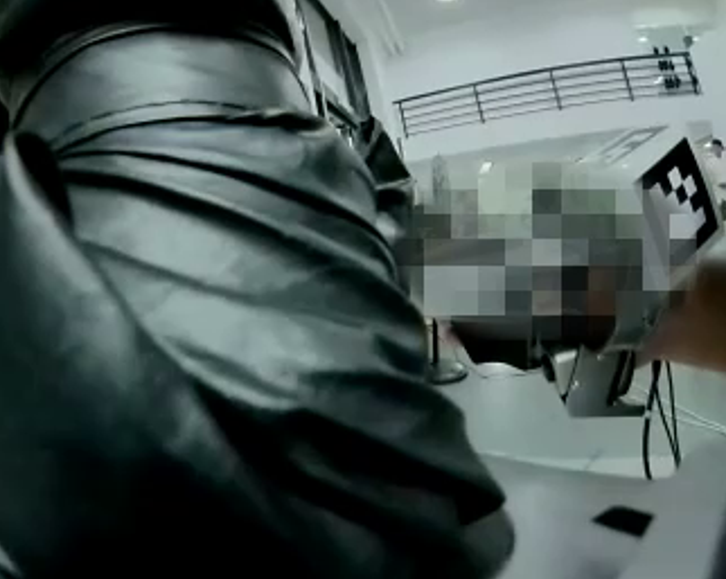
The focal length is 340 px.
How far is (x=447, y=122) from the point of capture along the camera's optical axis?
641.9 cm

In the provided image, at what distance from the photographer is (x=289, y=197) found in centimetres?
10.2

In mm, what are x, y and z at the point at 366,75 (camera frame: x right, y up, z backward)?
(292, 3811, -5675)

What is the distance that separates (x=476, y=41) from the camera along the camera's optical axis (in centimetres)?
582.6

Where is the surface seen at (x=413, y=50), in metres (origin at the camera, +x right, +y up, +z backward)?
(1.297, 4.546, -6.069)

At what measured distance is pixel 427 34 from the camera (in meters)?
5.935

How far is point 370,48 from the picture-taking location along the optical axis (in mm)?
5550

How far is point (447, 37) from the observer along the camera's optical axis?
588.9 centimetres

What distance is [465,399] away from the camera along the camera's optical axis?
6.398ft

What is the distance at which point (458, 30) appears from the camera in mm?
5819

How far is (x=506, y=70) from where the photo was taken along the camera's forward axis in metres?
5.913

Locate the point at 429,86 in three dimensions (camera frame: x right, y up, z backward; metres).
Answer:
(1.489, 3.782, -6.205)
